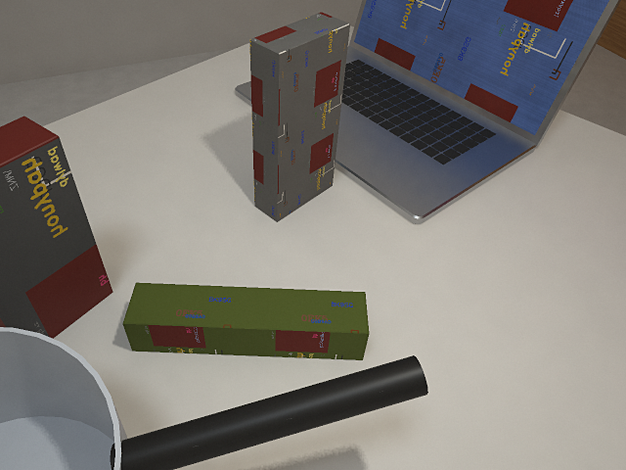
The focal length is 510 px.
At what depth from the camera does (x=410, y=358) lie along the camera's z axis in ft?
0.93

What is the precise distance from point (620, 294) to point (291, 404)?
1.322 feet

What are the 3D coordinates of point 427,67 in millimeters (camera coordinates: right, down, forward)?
(171, -250, 764)

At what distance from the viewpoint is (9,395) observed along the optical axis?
36.2cm

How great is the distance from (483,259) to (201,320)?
11.86 inches

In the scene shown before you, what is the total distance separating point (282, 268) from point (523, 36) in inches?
17.30

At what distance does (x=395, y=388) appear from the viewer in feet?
0.90

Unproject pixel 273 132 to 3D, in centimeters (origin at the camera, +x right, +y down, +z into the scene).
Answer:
(-3.8, -9.7, 48.4)

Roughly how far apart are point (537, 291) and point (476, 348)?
4.05 inches

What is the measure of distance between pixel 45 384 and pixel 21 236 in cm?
10.8

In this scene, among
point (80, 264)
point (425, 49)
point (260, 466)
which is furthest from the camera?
point (425, 49)

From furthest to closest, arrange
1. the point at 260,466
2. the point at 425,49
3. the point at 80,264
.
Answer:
the point at 425,49
the point at 80,264
the point at 260,466

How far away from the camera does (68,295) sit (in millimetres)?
433

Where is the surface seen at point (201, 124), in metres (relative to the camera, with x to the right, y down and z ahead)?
(-0.153, -0.150, 0.689)

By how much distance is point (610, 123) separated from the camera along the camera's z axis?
2.29 metres

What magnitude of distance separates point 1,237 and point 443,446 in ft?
1.19

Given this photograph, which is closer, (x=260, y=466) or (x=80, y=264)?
(x=260, y=466)

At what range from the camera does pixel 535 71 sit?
65.8 centimetres

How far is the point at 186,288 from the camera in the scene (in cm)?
43.6

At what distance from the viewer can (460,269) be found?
528 millimetres

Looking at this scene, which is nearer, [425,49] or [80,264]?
[80,264]

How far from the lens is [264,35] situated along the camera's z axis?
44.6 centimetres
